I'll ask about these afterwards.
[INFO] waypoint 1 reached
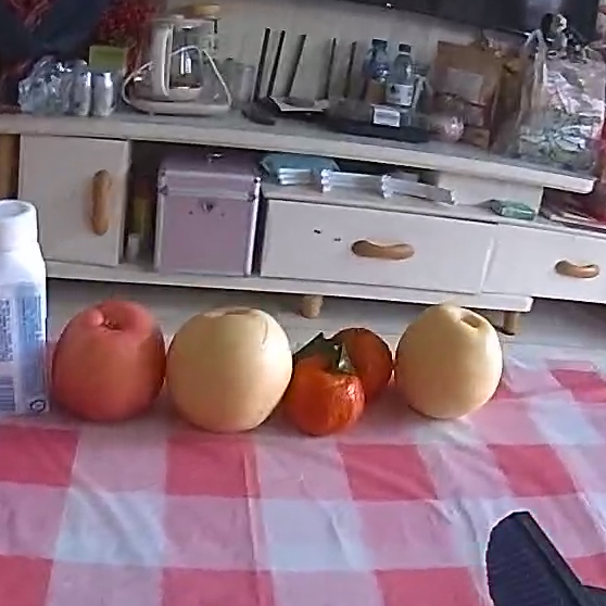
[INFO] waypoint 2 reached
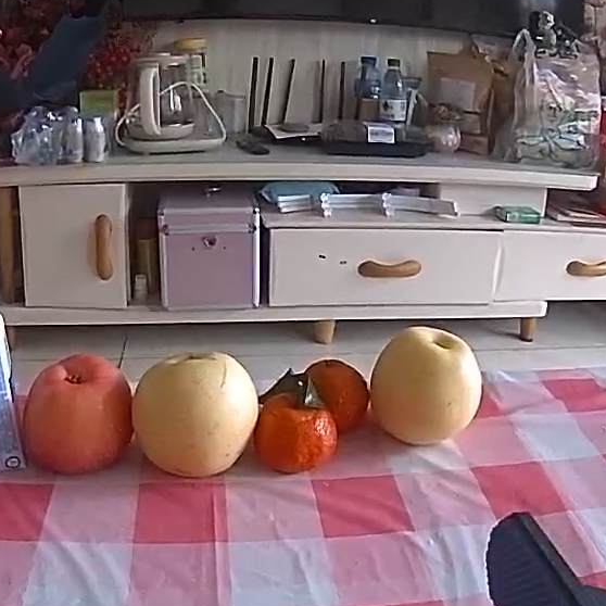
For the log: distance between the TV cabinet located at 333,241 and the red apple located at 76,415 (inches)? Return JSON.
{"estimate_in": 44.5}
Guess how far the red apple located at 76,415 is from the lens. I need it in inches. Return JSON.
{"estimate_in": 15.9}
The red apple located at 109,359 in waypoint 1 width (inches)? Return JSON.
{"estimate_in": 2.9}
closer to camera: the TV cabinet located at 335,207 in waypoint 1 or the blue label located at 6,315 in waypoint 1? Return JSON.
{"estimate": "blue label"}
